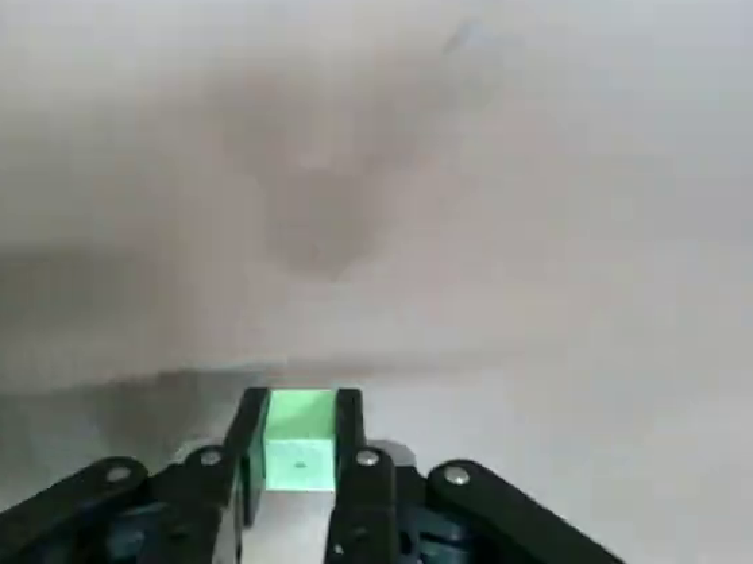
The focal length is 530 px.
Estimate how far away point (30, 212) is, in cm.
17.4
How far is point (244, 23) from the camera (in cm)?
15.5
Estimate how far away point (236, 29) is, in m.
0.155
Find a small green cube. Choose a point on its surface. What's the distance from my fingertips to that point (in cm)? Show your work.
Where the fingertips would meet: pixel (305, 417), depth ≈ 15.6 cm
Small green cube: pixel (298, 439), depth ≈ 12.8 cm
Forward = object depth - fingertip depth = 12.8 - 15.6 = -2.8 cm
Right of the fingertips ≈ 0.0 cm
Down from the fingertips ≈ -0.4 cm
Total distance = √(forward² + right² + down²) = √((-2.8)² + 0.0² + (-0.4)²) = 2.8 cm
